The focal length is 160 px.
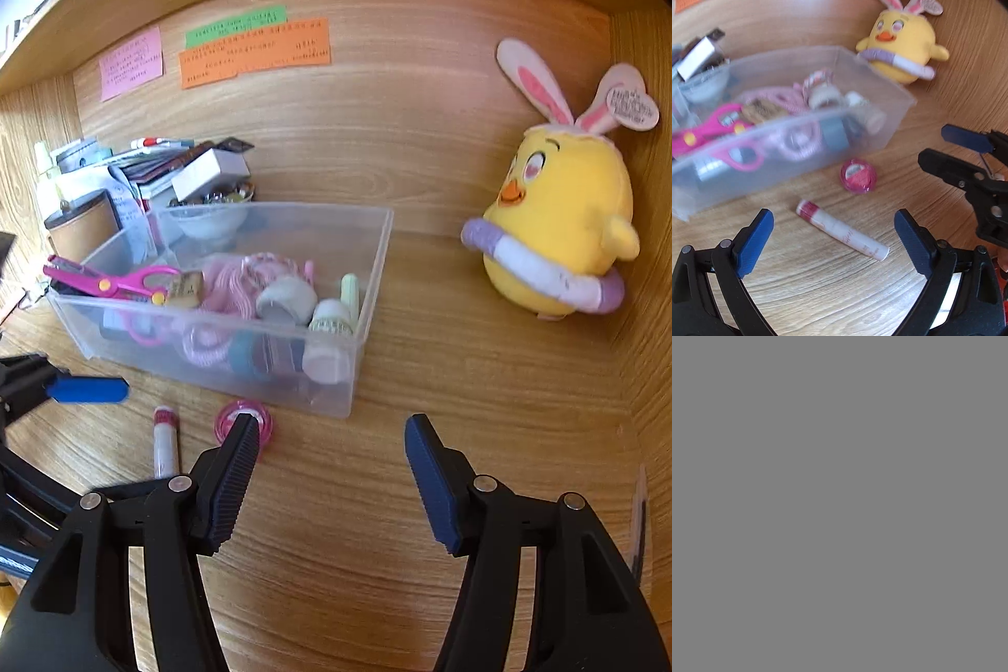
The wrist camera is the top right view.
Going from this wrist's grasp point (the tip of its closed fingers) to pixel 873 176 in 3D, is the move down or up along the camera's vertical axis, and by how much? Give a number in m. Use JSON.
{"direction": "up", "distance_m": 0.026}

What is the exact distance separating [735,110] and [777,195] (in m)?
0.090

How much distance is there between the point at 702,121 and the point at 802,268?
243 mm

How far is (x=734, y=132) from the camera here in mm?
105

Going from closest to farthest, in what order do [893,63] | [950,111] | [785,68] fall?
[785,68] < [893,63] < [950,111]

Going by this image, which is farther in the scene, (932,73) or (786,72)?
(932,73)

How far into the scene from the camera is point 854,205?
14.6 cm

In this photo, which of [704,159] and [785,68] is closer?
[704,159]

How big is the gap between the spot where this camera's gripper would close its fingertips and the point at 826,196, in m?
0.020

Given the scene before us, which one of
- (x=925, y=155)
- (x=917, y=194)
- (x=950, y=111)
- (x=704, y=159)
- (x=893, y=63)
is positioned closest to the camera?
(x=704, y=159)

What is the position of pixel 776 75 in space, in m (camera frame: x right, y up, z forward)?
(-0.092, 0.135, 0.189)

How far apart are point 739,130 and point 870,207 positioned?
0.444ft

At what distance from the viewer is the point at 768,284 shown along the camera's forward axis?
95 millimetres

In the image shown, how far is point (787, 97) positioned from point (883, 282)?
216 mm

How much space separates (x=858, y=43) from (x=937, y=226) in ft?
1.321

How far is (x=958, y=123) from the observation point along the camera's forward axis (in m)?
0.271

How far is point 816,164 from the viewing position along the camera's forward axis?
152 millimetres

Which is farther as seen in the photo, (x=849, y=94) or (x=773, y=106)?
(x=849, y=94)

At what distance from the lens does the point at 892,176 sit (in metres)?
0.170

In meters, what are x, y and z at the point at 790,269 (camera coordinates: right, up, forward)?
(-0.039, -0.083, 0.106)

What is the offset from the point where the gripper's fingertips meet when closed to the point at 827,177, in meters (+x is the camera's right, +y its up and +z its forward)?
(-0.008, 0.025, 0.027)

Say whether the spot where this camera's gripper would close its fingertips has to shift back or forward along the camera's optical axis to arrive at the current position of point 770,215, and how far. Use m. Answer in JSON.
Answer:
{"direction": "back", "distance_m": 0.029}

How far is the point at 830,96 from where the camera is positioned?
152 millimetres

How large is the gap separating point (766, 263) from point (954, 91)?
16.73 inches

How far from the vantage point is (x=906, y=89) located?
0.979ft

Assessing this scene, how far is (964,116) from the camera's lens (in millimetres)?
253

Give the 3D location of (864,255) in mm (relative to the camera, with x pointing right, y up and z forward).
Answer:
(22, -76, 121)
